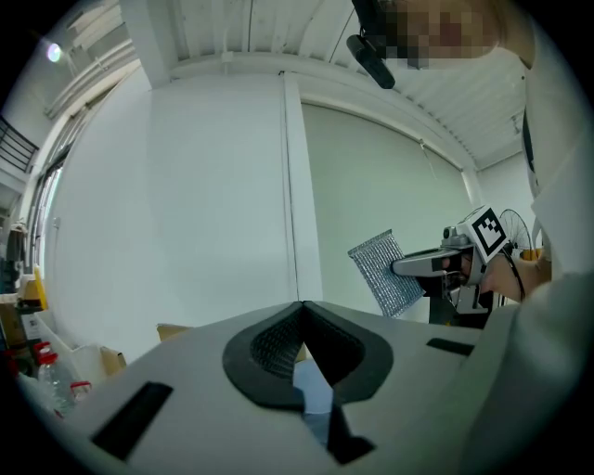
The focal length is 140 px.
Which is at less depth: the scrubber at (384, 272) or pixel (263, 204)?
Of the scrubber at (384, 272) and pixel (263, 204), the camera is closer to the scrubber at (384, 272).
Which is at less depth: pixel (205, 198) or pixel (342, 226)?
Of pixel (205, 198) and pixel (342, 226), the camera is closer to pixel (205, 198).
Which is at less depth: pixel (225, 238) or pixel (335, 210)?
Of pixel (225, 238) and pixel (335, 210), the camera is closer to pixel (225, 238).
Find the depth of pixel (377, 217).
Measured from the camera, pixel (377, 217) is 942 mm away.
